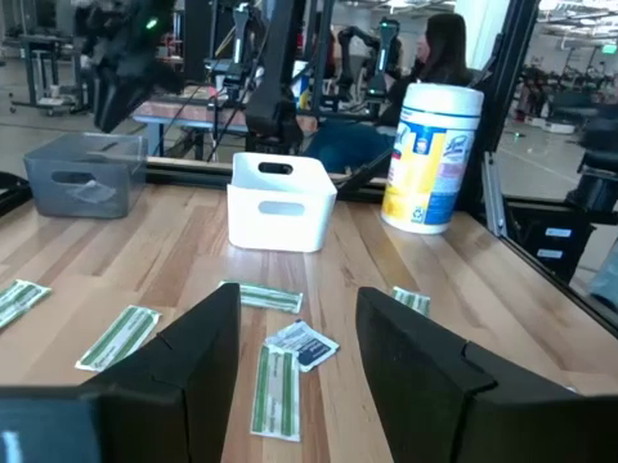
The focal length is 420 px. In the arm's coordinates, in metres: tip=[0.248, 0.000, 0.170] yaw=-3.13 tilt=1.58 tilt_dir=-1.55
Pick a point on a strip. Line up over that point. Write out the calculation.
Strip: at (273, 394)
Going straight down, the gripper lands: below the image
Error right in the image ≈ 0.005 m
Error up in the image ≈ 0.161 m
Image right, in the arm's axes = (cos(yaw), sin(yaw)) = (cos(-3.13), sin(-3.13)) = (-1.000, -0.012)
Image up, in the arm's axes = (-sin(yaw), cos(yaw)) = (0.012, -1.000)
Move = error right · image right + error up · image up = 0.005 · (-1.000, -0.012) + 0.161 · (0.012, -1.000) = (-0.003, -0.161) m
Target = tip + move = (0.248, 0.000) + (-0.003, -0.161) = (0.245, -0.161) m
Length of the move = √((-0.003)² + (-0.161)²) = 0.161 m
Lined up before the move (within 0.02 m)? 0.161 ≥ 0.02, so no
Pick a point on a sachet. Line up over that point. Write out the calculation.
Sachet: at (303, 346)
Going straight down, the gripper lands: below the image
Error right in the image ≈ 0.031 m
Error up in the image ≈ 0.221 m
Image right, in the arm's axes = (cos(yaw), sin(yaw)) = (cos(-3.13), sin(-3.13)) = (-1.000, -0.012)
Image up, in the arm's axes = (-sin(yaw), cos(yaw)) = (0.012, -1.000)
Move = error right · image right + error up · image up = 0.031 · (-1.000, -0.012) + 0.221 · (0.012, -1.000) = (-0.028, -0.221) m
Target = tip + move = (0.248, 0.000) + (-0.028, -0.221) = (0.220, -0.221) m
Length of the move = √((-0.028)² + (-0.221)²) = 0.223 m
Lined up before the move (within 0.02 m)? 0.223 ≥ 0.02, so no
